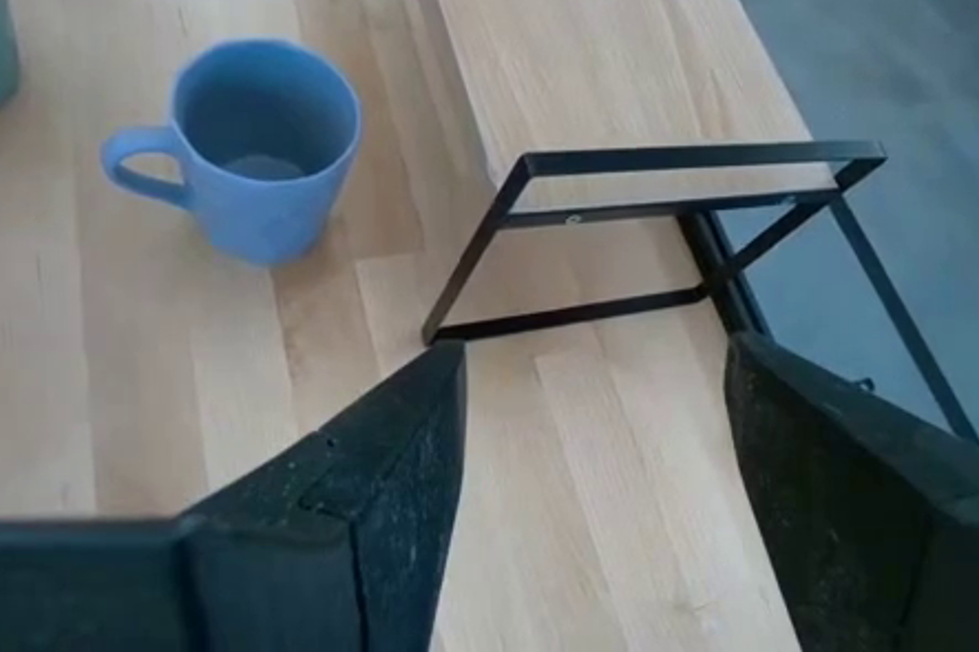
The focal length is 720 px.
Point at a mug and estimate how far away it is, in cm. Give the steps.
Location: (261, 131)
Opposite edges: (194, 218), (301, 50)
Apparent size = sqrt((301 - 194)^2 + (218 - 50)^2) = 199 px
Physical size: about 10.2 cm
Distance from the camera = focal length * physical size / apparent size = 720 * 10.2 / 199 = 36.9 cm
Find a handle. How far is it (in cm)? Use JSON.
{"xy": [140, 140], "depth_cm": 32.7}
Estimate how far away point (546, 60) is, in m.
0.354
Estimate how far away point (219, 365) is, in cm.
37.4
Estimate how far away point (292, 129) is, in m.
0.403
